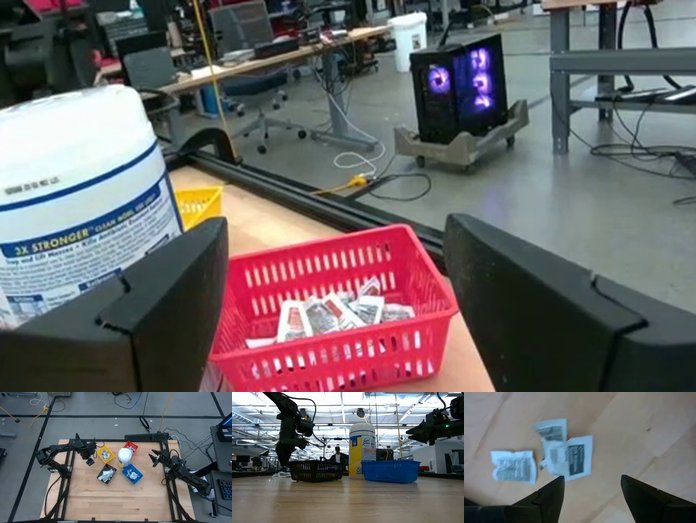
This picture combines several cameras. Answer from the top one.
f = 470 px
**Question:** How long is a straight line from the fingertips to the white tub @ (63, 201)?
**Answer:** 11.5 centimeters

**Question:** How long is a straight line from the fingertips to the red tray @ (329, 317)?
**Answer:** 24.0 centimeters

